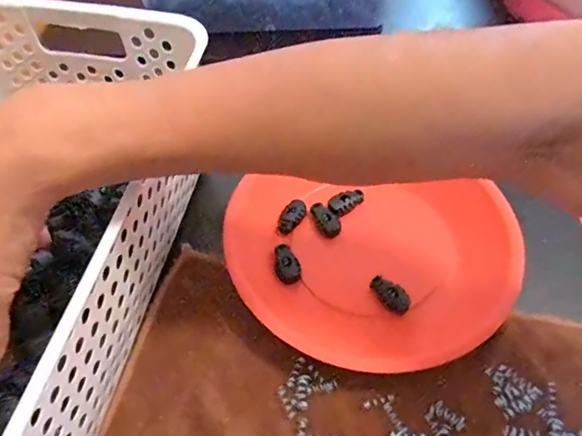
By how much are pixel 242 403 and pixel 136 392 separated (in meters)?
0.065

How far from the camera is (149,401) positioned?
29.4 cm

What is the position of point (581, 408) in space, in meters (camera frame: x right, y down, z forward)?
(0.169, 0.111, 0.286)

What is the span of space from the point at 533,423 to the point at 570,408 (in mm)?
26

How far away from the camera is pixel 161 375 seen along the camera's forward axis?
303 millimetres

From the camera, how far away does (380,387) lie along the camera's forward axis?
0.291 metres

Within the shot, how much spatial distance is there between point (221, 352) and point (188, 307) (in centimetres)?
4.0

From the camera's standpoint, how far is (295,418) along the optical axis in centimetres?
28.4

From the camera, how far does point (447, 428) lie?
0.277 metres

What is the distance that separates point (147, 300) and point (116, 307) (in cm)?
6.6

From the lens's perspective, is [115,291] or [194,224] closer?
[115,291]

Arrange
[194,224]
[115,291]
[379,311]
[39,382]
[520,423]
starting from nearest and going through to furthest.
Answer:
[39,382], [115,291], [520,423], [379,311], [194,224]

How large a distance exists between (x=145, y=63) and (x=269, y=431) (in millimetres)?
262

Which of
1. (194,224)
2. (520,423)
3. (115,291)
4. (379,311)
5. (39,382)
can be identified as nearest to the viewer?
(39,382)

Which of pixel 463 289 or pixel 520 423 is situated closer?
pixel 520 423

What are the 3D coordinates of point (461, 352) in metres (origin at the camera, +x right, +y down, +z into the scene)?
(0.099, 0.078, 0.286)

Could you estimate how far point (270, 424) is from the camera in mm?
283

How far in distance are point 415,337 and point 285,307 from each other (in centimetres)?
8.2

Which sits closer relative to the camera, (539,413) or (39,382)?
(39,382)

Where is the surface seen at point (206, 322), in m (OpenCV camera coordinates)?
(-0.055, 0.069, 0.324)

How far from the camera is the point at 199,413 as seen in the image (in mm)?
289

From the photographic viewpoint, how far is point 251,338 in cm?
31.5

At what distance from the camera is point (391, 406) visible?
0.936 feet
